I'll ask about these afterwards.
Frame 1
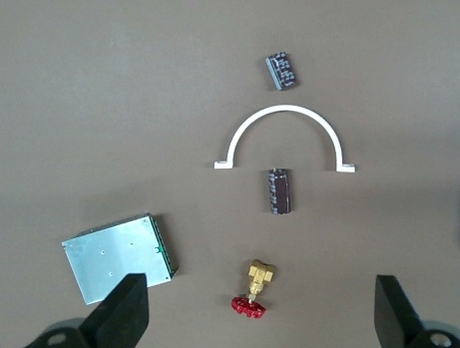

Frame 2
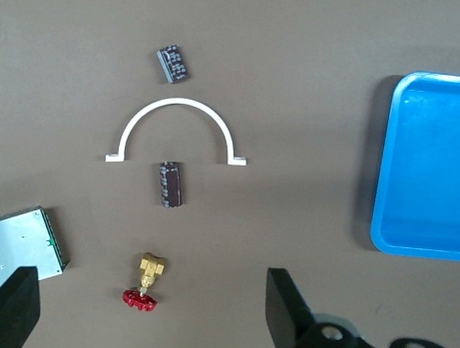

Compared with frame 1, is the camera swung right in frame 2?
yes
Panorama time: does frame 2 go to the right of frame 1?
yes
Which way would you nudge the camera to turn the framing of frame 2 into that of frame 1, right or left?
left
